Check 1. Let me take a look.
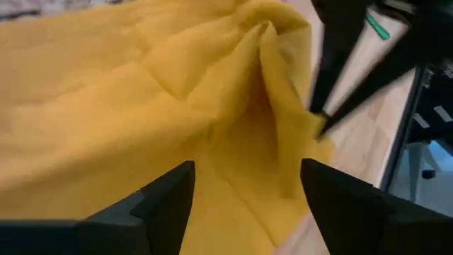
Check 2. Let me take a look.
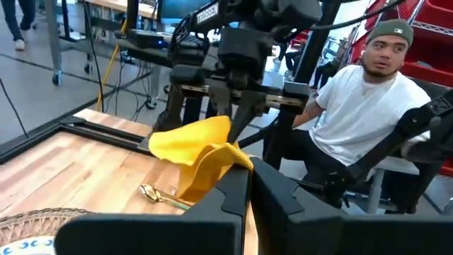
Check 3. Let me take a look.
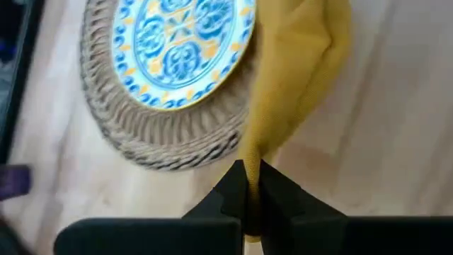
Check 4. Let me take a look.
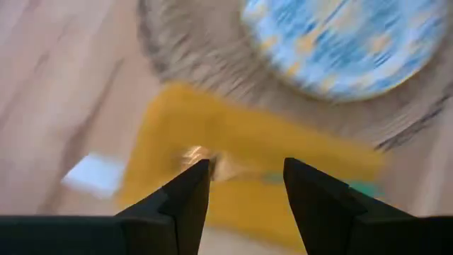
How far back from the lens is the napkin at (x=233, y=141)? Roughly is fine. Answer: 22 centimetres
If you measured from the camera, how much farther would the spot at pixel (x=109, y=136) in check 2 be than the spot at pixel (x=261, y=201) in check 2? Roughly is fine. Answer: 74 centimetres
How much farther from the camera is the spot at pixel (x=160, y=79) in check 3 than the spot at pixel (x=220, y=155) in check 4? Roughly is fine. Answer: 6 centimetres
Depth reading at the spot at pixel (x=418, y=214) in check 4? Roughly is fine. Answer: 23 centimetres
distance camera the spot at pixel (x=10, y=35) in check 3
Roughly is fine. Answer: 45 centimetres
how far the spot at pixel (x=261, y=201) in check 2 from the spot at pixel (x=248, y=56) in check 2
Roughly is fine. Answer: 22 centimetres
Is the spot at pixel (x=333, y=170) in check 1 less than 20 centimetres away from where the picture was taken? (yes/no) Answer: Yes
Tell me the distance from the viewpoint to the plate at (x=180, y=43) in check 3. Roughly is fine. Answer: 27 centimetres
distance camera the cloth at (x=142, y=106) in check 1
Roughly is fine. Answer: 16 centimetres
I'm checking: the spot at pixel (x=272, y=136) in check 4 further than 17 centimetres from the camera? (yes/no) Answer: Yes
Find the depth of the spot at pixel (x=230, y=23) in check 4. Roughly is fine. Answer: 26 centimetres
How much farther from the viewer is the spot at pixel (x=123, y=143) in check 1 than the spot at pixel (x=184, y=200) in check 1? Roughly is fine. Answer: 6 centimetres
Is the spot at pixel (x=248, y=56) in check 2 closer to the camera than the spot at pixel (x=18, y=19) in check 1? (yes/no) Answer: No
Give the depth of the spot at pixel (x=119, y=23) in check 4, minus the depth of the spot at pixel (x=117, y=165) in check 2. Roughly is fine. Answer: -47 centimetres
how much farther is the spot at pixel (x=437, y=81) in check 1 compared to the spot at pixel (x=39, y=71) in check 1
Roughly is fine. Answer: 31 centimetres
